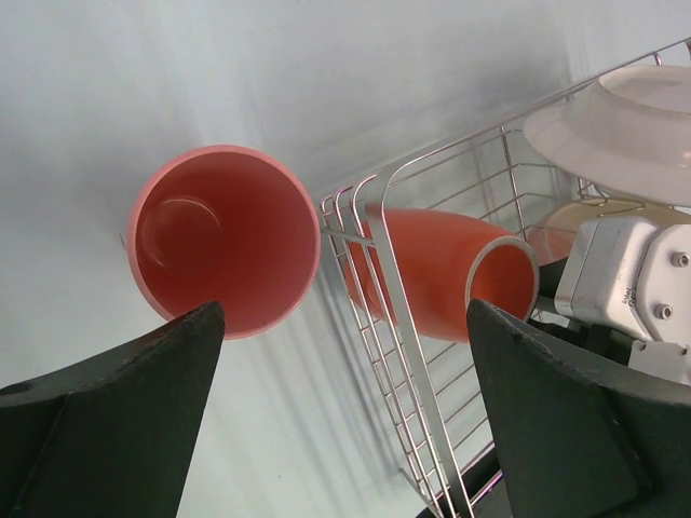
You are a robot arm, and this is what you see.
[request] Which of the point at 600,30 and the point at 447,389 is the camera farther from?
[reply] point at 600,30
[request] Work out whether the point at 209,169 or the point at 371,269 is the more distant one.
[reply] point at 371,269
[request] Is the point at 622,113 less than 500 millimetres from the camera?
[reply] Yes
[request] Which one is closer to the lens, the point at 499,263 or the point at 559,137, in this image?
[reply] point at 499,263
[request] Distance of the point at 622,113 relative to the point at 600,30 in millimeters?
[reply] 265
